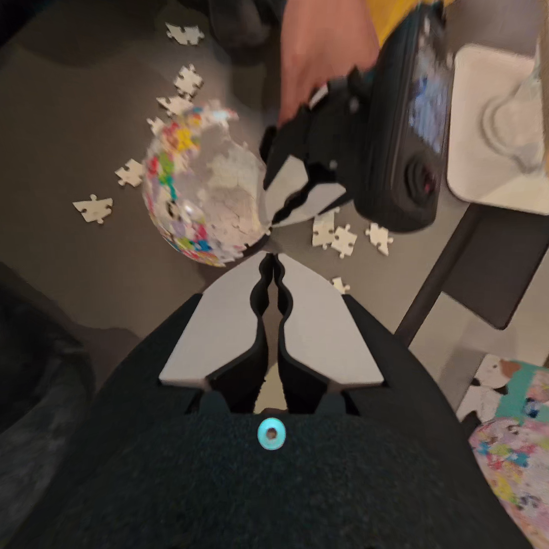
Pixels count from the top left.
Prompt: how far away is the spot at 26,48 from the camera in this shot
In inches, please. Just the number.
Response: 10.8

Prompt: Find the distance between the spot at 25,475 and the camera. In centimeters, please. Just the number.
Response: 23.0

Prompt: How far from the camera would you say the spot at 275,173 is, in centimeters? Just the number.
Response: 19.4

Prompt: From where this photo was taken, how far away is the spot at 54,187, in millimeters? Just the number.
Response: 261

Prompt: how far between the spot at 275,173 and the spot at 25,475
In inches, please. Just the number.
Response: 15.0

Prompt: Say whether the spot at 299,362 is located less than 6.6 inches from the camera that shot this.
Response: yep

